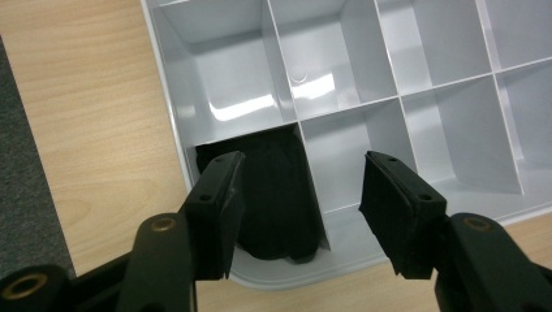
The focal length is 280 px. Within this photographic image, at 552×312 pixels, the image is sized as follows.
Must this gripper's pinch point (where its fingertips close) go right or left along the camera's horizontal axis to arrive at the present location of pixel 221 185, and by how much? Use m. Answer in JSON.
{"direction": "left", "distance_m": 0.025}

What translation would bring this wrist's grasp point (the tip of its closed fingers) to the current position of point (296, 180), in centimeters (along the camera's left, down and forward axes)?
(-0.1, 0.6, 4.4)

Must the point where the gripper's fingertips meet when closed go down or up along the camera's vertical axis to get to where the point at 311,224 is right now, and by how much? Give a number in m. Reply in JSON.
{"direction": "down", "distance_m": 0.031}

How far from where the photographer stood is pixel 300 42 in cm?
21.3

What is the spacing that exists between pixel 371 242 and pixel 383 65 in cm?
10.4

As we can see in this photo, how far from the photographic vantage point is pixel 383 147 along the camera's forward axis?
197 millimetres

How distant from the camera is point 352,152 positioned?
21.6 centimetres

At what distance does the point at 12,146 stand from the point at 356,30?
0.983 m

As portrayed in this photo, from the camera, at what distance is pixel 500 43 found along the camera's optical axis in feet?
0.732

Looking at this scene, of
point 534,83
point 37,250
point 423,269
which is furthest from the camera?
point 37,250

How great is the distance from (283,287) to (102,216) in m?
0.144

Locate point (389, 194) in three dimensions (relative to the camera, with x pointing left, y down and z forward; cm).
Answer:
(-3.4, 1.1, 8.4)

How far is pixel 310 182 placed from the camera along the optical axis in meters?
0.160

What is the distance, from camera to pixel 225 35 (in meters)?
0.204

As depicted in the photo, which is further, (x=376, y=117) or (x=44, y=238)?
(x=44, y=238)

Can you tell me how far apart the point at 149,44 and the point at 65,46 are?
5.6 centimetres

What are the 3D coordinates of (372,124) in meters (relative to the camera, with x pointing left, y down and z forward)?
(-0.070, -0.023, 0.204)

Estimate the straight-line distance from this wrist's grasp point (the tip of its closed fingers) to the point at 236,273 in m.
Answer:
0.059

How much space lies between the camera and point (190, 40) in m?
0.197

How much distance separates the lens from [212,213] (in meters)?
0.070

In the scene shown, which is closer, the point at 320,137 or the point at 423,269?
the point at 423,269

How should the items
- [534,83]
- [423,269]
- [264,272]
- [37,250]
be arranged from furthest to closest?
1. [37,250]
2. [534,83]
3. [264,272]
4. [423,269]

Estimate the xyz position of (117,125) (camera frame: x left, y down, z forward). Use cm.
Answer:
(11.3, -2.2, 20.0)

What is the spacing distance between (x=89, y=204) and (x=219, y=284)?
0.109m

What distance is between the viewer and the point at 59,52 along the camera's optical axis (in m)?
0.196

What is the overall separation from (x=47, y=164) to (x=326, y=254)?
0.197m

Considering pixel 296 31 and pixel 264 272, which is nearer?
pixel 264 272
